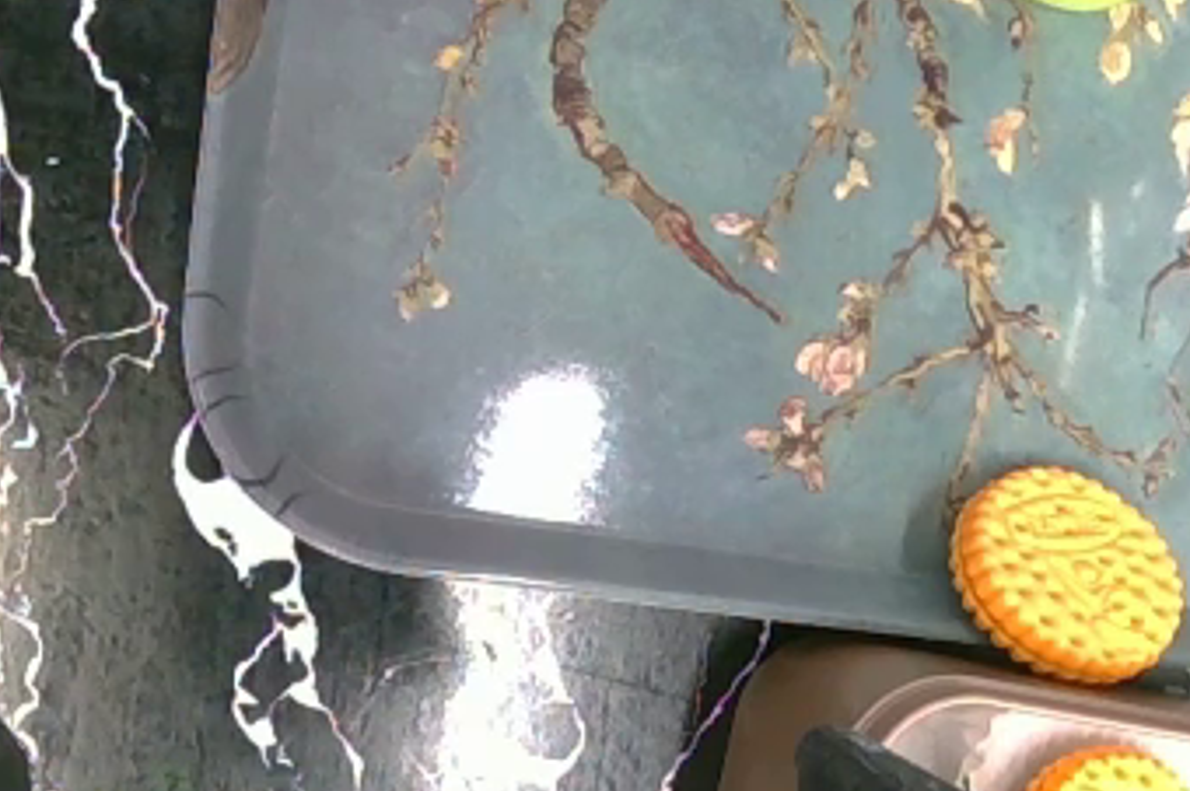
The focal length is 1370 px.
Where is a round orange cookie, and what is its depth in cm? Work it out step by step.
Pixel: (1065, 572)
Opposite edges: (968, 501), (1164, 648)
Apparent size = √((1164 − 968)² + (648 − 501)²) = 245 px
Physical size ≈ 4.8 cm
Distance = focal length × physical size ÷ apparent size = 1370 × 4.8 ÷ 245 = 26.8 cm
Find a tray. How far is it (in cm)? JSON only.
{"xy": [666, 222], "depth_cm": 27.4}
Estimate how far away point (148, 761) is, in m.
0.28
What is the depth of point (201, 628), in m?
0.28
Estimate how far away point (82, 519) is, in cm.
27.2
